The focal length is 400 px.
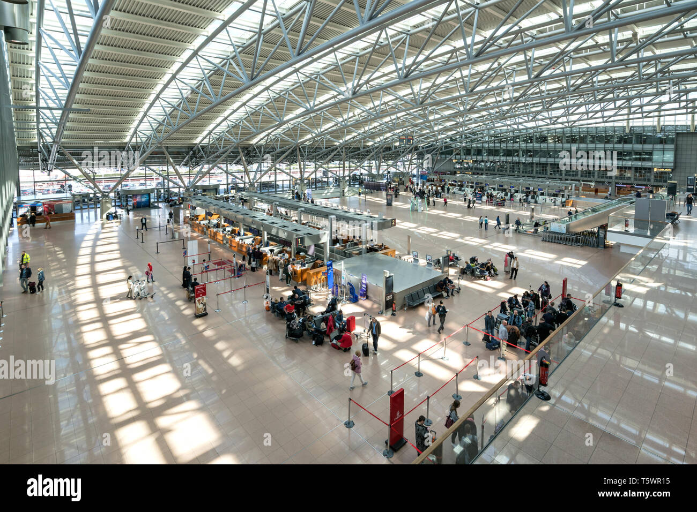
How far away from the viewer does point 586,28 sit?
1055 cm

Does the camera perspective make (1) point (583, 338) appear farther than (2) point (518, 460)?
Yes

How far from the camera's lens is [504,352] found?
1201cm

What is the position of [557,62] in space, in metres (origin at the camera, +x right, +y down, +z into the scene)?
(10.48, -9.70, 20.08)

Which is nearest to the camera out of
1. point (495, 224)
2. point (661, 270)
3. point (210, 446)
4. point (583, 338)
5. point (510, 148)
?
point (210, 446)

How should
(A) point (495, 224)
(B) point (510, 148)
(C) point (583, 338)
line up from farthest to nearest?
1. (B) point (510, 148)
2. (A) point (495, 224)
3. (C) point (583, 338)

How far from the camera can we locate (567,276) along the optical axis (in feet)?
63.7

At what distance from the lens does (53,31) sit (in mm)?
14633

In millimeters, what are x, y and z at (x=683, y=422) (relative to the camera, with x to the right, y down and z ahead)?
(5831, 2895, 6973)

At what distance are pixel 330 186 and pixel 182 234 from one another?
37.4 metres

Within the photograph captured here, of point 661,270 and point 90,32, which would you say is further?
point 661,270

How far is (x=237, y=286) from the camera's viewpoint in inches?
710

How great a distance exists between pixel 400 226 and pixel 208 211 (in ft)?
53.3

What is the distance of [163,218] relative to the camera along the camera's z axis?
36.4m

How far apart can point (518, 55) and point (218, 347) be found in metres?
22.7

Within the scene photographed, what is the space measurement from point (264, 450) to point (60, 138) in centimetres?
2774

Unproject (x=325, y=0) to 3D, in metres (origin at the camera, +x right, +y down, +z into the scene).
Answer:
(-0.86, -9.37, 14.70)

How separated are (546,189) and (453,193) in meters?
11.7

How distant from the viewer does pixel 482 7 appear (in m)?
13.3

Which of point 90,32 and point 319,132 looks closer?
point 90,32

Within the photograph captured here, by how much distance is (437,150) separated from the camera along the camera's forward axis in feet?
233

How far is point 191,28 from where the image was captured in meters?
16.1
